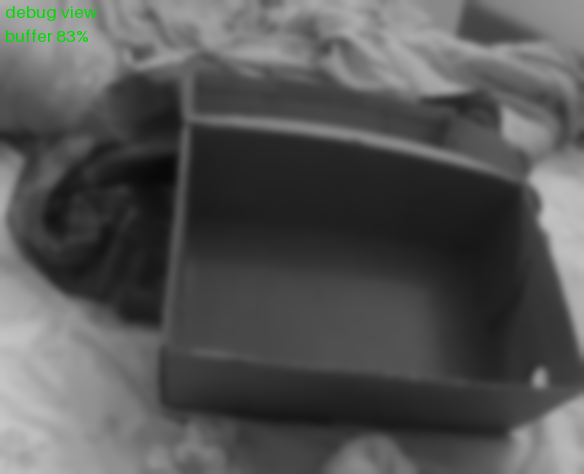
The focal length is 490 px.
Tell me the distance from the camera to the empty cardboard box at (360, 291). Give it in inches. 16.3 in.
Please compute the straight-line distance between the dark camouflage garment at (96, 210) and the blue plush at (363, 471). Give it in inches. 11.2 in.
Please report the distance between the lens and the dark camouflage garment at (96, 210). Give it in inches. 15.0 in.
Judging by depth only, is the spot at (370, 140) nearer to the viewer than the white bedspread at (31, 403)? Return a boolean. False
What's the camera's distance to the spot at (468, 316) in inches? 16.7 in.
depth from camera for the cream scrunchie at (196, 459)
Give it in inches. 9.7 in.
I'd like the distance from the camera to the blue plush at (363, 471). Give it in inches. 9.5 in.
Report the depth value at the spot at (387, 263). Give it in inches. 17.3 in.
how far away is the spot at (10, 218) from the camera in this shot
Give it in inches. 15.1 in.
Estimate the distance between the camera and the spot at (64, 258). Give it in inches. 14.0 in.
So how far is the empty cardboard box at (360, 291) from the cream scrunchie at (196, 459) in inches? 8.4 in.
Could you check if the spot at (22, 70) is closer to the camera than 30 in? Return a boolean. True
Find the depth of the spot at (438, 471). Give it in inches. 12.0 in.
